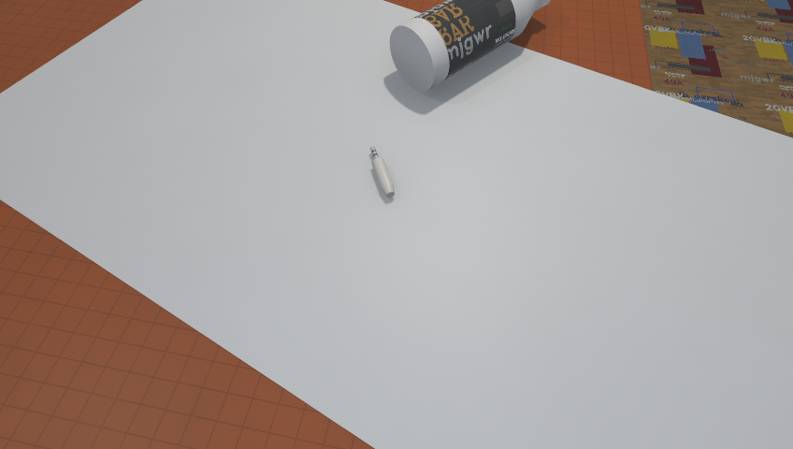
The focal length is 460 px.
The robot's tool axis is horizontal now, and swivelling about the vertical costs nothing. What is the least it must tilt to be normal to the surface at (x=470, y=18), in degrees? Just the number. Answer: 57
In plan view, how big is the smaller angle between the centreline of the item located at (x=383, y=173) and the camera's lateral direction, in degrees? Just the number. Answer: 73
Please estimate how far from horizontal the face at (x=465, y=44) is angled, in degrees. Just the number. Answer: 66
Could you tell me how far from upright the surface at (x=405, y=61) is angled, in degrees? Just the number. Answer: 0
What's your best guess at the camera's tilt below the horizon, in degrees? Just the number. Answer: 57
